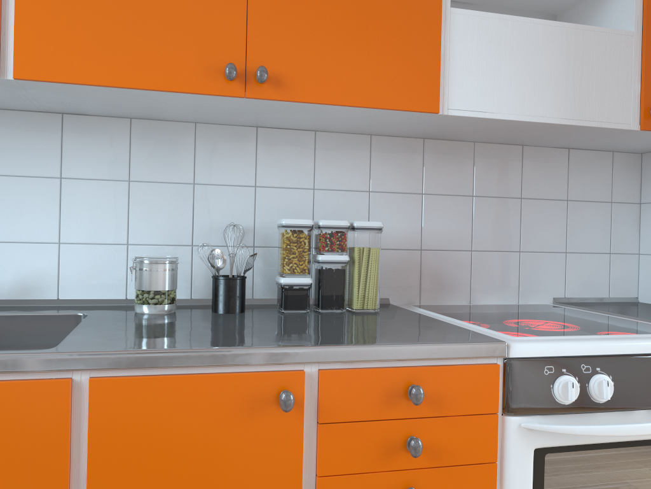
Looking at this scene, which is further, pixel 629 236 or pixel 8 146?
pixel 629 236

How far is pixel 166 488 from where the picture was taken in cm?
104

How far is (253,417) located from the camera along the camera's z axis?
42.3 inches

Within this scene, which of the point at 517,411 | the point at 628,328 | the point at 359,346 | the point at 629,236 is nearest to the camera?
the point at 359,346

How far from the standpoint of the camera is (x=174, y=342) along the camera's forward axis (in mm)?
1102

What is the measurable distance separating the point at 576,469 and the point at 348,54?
1.11m

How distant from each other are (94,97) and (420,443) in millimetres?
1113

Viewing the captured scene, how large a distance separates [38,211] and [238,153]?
60cm

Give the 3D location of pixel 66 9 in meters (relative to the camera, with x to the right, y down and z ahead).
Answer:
(-0.55, -0.52, 1.28)

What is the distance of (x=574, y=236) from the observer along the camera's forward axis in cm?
202

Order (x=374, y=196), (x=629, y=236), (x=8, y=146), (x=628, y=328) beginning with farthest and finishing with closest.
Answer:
(x=629, y=236)
(x=374, y=196)
(x=8, y=146)
(x=628, y=328)

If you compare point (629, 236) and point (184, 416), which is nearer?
point (184, 416)

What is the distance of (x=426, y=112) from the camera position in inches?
58.7

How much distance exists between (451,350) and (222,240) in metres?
0.82

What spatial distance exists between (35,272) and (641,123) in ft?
5.93

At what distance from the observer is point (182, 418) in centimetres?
104

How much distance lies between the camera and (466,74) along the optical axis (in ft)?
5.02

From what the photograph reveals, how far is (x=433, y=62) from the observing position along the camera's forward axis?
149 centimetres

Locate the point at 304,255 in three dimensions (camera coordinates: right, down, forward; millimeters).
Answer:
(-12, 48, 1568)

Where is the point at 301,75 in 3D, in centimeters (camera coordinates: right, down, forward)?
(-2, -41, 141)

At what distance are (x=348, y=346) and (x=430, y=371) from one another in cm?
19

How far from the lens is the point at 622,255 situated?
2068mm

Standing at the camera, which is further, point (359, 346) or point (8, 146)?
point (8, 146)
